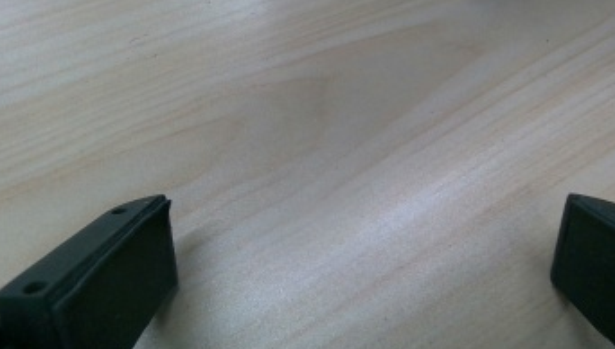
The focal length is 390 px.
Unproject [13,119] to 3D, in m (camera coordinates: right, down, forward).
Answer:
(-0.091, -0.017, 0.125)

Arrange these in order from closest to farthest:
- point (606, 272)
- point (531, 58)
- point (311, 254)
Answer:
point (606, 272)
point (311, 254)
point (531, 58)

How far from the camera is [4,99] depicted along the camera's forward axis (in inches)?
5.06

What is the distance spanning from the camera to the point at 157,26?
0.466ft

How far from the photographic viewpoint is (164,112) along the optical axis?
12.4cm

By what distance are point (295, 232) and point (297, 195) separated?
0.011 meters

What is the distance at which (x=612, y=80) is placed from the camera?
123 mm

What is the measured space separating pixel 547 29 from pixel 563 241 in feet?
0.305

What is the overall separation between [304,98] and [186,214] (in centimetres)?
5.0

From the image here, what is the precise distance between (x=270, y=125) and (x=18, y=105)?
81mm

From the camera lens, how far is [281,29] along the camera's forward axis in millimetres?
138

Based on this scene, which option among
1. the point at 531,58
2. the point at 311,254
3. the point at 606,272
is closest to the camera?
the point at 606,272

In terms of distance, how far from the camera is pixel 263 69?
0.427ft

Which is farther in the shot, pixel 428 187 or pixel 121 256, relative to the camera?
pixel 428 187

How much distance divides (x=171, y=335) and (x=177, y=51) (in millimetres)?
92

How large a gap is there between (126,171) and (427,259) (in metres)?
0.087

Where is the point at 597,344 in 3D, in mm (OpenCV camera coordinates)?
(68, 40, 87)

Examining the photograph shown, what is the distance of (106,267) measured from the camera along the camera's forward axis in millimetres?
64

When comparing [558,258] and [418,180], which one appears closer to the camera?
[558,258]

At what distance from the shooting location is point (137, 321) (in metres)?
0.072

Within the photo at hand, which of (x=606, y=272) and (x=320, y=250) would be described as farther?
(x=320, y=250)

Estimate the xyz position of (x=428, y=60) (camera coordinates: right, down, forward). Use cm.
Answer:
(4.1, -3.8, 12.9)

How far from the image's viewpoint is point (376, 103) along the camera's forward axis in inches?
4.80
